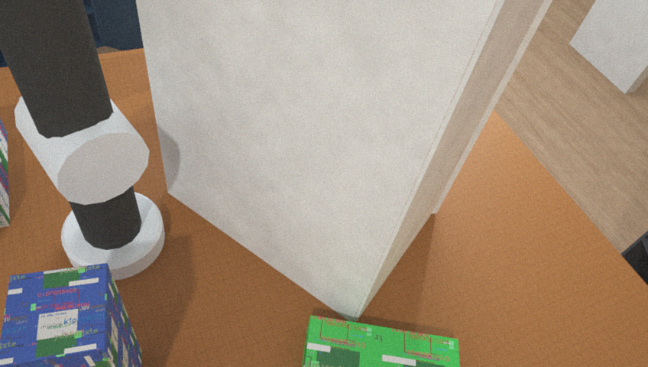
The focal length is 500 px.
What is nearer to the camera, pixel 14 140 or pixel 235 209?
pixel 235 209

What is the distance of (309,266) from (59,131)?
30.3 cm

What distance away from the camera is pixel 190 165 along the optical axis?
2.013 feet

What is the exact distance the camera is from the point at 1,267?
601mm

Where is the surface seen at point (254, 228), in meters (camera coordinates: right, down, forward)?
(-0.085, 0.055, 0.616)

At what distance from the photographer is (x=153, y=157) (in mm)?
739

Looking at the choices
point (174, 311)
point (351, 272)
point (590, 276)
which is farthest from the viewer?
point (590, 276)

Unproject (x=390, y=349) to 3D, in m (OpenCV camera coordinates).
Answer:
(0.076, 0.188, 0.567)

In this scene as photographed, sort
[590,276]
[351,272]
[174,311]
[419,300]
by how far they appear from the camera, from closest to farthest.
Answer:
[351,272] < [174,311] < [419,300] < [590,276]

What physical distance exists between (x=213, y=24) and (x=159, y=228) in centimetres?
29.8

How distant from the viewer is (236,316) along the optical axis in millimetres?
605

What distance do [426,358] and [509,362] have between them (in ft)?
0.413

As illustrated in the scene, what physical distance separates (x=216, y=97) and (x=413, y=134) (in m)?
0.216

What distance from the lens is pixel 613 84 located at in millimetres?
2383

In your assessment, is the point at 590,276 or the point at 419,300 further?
the point at 590,276

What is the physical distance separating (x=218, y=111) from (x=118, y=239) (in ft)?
0.690

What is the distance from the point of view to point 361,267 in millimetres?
529

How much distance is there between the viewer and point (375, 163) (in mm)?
418

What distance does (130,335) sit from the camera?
0.491 metres

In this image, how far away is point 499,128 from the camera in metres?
0.890

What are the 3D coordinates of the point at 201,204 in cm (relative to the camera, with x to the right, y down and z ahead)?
(-16.3, 2.8, 66.4)

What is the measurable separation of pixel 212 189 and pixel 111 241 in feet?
0.427
